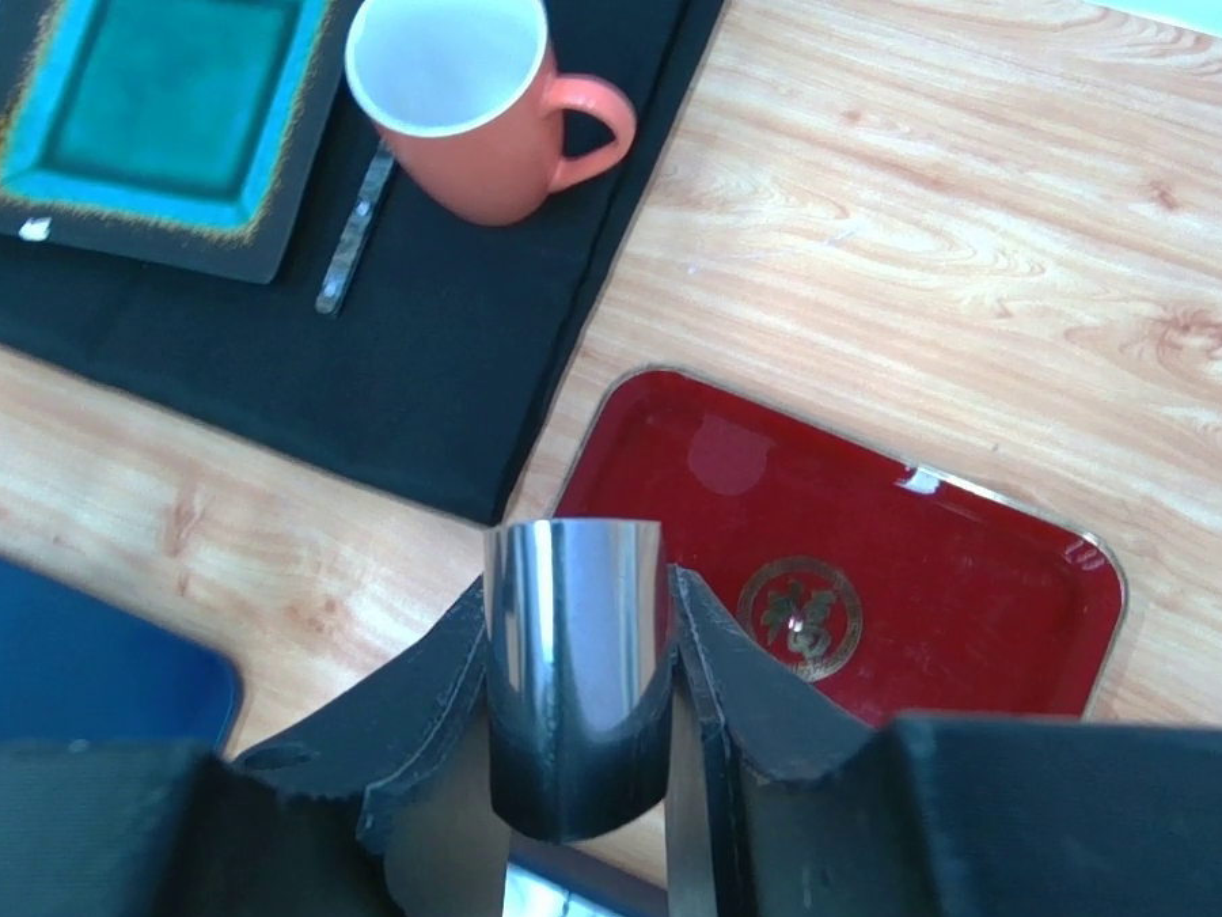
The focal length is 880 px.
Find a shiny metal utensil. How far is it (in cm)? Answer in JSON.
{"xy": [575, 582], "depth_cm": 11.0}
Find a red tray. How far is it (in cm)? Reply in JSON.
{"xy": [930, 599], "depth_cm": 38.6}
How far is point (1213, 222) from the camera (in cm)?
40.4
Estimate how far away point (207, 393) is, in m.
0.440
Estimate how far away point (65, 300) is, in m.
0.458
